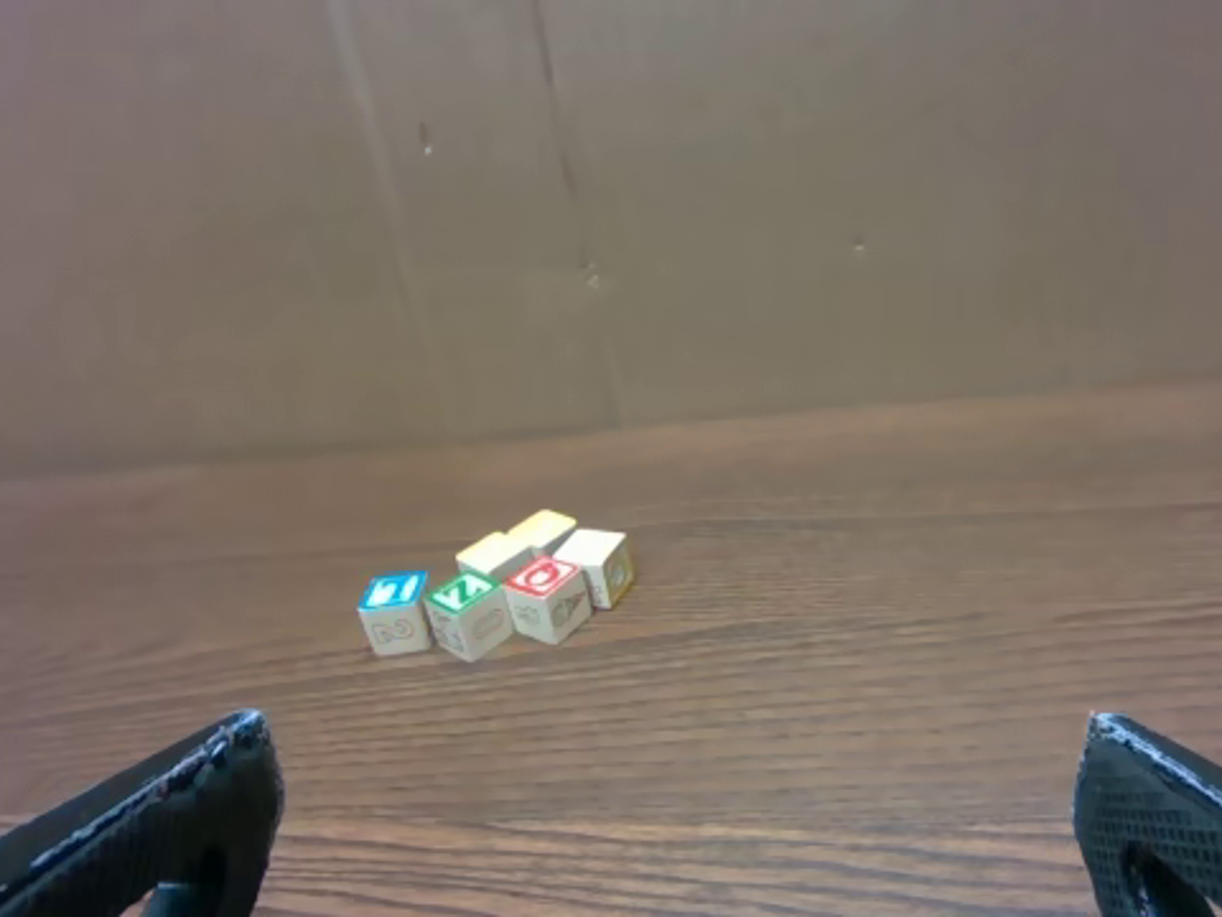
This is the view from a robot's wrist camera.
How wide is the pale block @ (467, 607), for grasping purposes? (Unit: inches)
It measures about 1.6 in.
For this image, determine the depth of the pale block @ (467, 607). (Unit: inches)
The pale block @ (467, 607) sits about 16.0 in away.
